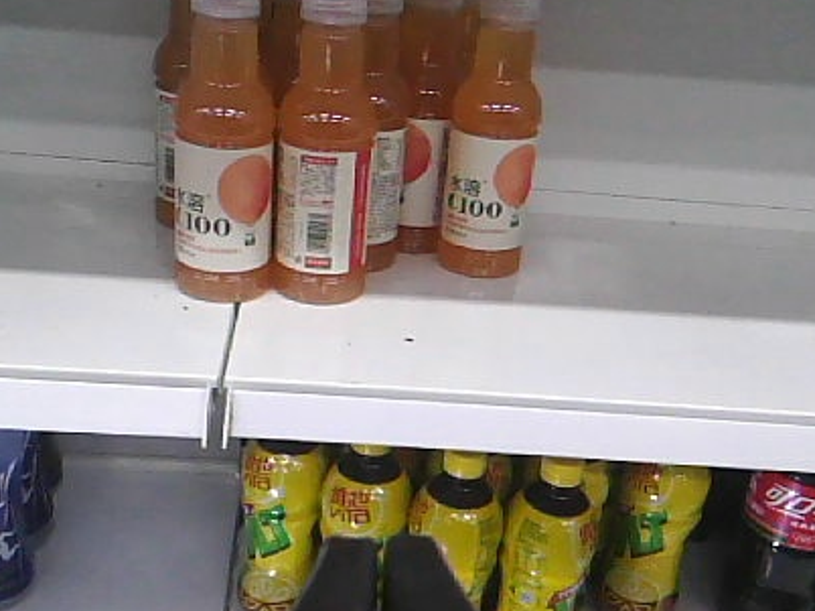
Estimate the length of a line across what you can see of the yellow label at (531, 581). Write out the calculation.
Physical span ≈ 5.3 cm
Edge pixels: (503, 575), (577, 591)
Span in the image = √((577 − 503)² + (591 − 575)²) = 76 px
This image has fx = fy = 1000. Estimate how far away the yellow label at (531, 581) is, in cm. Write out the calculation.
Depth = focal length × physical span / span in the image = 1000 × 5.3 / 76 = 69.7 cm
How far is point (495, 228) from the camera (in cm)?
72.6
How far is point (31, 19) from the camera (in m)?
0.80
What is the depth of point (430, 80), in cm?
71.9
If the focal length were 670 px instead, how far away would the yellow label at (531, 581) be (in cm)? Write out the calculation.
Depth = focal length × physical span / span in the image = 670 × 5.3 / 76 = 46.7 cm
